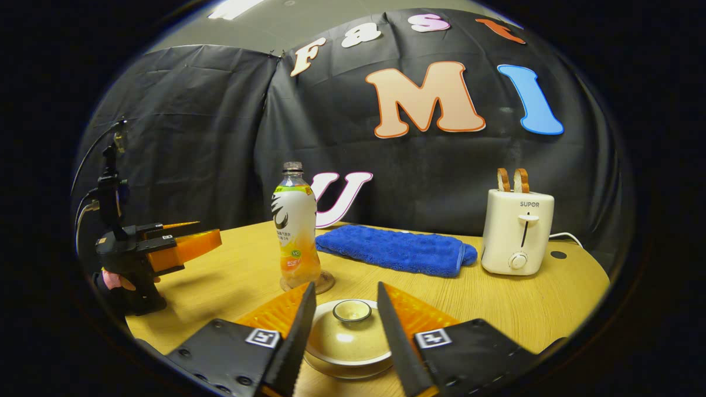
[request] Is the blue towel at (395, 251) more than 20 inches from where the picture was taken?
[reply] no
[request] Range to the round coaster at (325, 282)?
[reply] 11.4 inches
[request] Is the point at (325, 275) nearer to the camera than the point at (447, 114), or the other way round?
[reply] the point at (325, 275)
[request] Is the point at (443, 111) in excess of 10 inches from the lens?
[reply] yes
